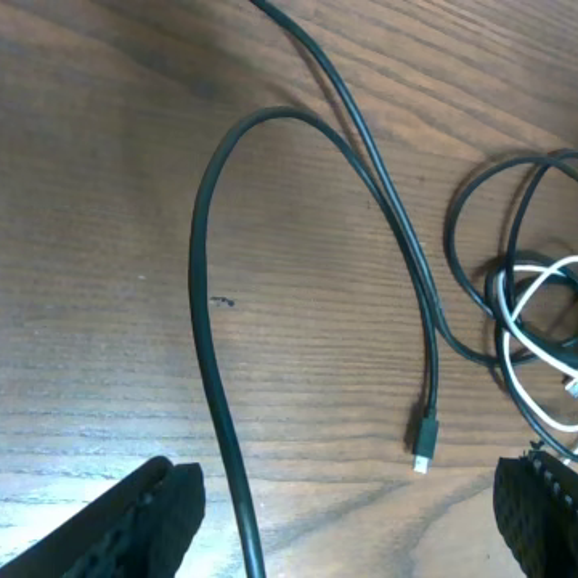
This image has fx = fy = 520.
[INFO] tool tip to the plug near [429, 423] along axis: 147 mm
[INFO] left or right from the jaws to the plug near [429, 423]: right
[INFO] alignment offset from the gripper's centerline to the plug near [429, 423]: right by 45 mm, then down by 112 mm
